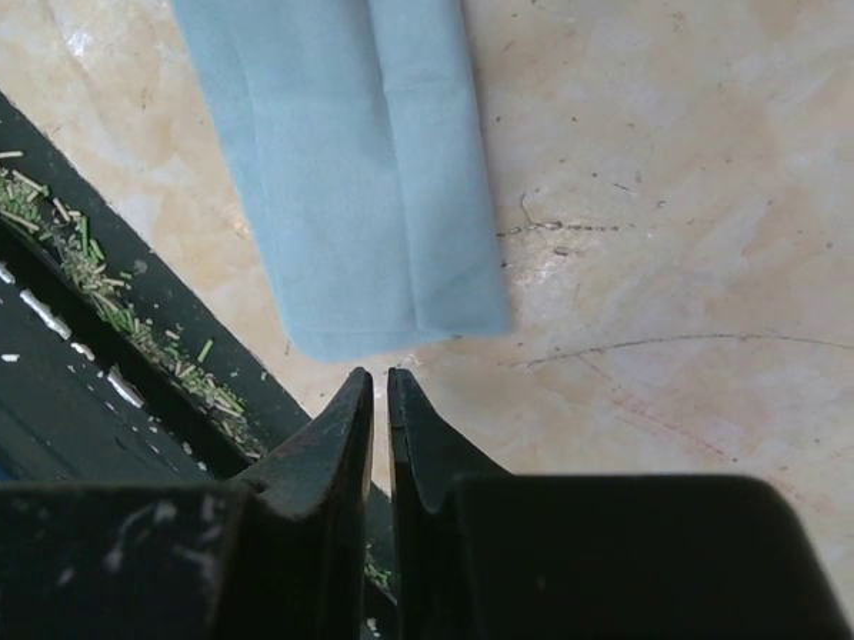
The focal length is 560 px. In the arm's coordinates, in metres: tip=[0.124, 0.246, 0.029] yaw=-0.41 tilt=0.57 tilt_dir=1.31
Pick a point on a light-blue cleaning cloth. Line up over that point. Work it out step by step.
Light-blue cleaning cloth: pixel (332, 62)
Spot straight below the gripper: (390, 347)
Gap right in the picture ≈ -0.016 m
Gap up in the picture ≈ 0.079 m
Picture right, in the arm's axes = (cos(yaw), sin(yaw)) = (cos(-0.41), sin(-0.41)) = (0.917, -0.399)
Picture up, in the arm's axes = (-sin(yaw), cos(yaw)) = (0.399, 0.917)
Move = gap right · picture right + gap up · picture up = -0.016 · (0.917, -0.399) + 0.079 · (0.399, 0.917) = (0.017, 0.079) m
Goal = tip + move = (0.124, 0.246) + (0.017, 0.079) = (0.141, 0.325) m
Length of the move = √(0.017² + 0.079²) = 0.081 m
Lined up before the move (within 0.02 m)? 0.081 ≥ 0.02, so no
